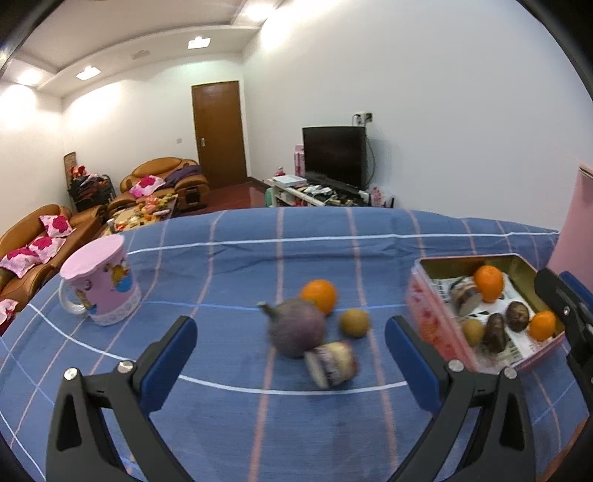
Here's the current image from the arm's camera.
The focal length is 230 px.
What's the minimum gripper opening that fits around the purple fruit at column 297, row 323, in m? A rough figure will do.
It measures about 0.05 m.
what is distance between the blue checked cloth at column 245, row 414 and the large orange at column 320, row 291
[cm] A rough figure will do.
Around 13 cm.
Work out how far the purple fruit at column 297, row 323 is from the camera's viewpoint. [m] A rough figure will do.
About 0.16 m.
